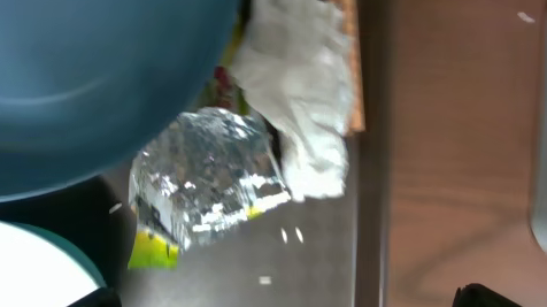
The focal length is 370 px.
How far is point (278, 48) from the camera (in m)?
0.177
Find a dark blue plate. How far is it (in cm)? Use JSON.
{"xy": [71, 52], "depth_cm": 18.0}
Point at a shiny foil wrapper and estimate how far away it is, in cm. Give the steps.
Location: (207, 183)
Edges: (136, 211), (268, 139)
Size in the image = sqrt((268 - 136)**2 + (211 - 139)**2) = 150 px
Physical size ~ 7.1 cm
Distance = focal length * physical size / size in the image = 370 * 7.1 / 150 = 17.5 cm
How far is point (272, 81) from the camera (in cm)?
17.4
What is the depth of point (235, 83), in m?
0.176
